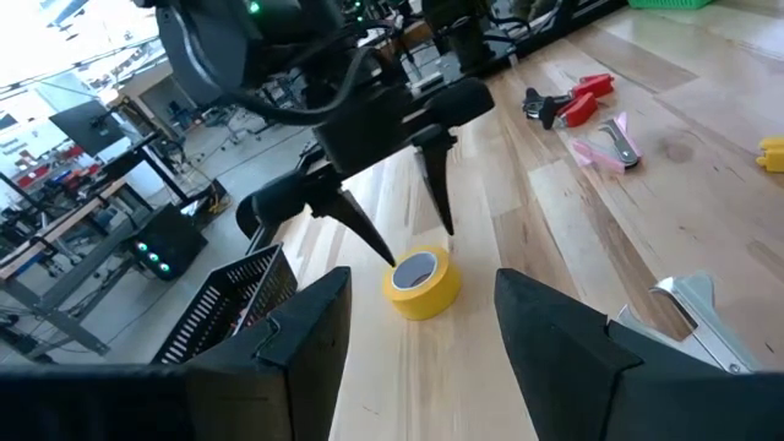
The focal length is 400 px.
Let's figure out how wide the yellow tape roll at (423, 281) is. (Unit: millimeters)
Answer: Best guess: 54 mm.
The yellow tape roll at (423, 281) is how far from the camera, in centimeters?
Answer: It's roughly 31.8 cm from the lens.
